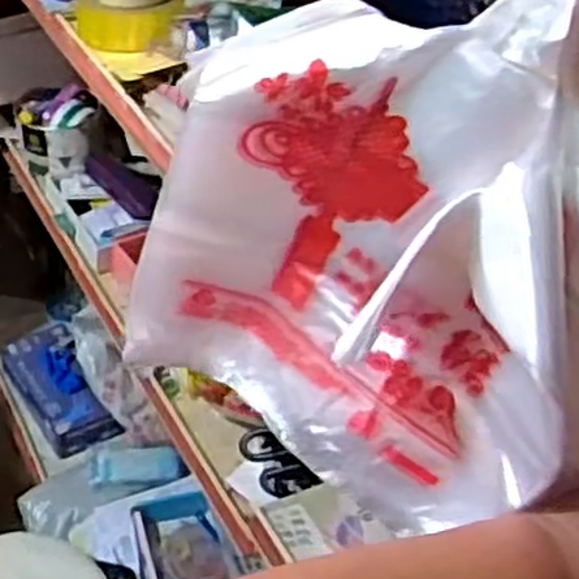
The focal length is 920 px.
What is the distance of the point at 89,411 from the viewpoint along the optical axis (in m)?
1.56

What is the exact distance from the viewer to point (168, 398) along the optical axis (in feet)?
3.50

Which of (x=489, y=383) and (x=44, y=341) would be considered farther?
(x=44, y=341)

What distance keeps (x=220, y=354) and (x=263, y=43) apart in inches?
7.06

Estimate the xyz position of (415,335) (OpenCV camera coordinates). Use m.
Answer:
(0.060, 0.022, 0.465)

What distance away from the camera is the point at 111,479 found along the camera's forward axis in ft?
4.90

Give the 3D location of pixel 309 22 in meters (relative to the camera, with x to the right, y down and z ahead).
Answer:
(0.008, -0.120, 0.420)

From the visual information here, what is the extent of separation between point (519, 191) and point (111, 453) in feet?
4.27

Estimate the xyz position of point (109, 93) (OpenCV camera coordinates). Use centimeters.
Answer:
(-19.8, -21.6, 99.6)

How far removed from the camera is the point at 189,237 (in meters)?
0.47

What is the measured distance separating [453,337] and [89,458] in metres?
1.14

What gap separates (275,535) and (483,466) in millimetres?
442

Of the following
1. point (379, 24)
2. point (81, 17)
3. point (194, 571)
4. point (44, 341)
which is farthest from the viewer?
point (44, 341)

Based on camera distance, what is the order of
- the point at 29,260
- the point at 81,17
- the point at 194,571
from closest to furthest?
the point at 81,17
the point at 194,571
the point at 29,260

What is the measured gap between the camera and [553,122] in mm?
373

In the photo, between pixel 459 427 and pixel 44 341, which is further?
pixel 44 341

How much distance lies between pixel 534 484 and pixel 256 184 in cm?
18.4

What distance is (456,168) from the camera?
0.40 meters

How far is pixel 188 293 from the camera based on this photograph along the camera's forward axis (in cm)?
49.4

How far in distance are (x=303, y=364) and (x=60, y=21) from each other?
2.402 ft

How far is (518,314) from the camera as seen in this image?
0.37m

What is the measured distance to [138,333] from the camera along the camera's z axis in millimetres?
508

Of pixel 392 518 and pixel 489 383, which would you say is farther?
pixel 392 518
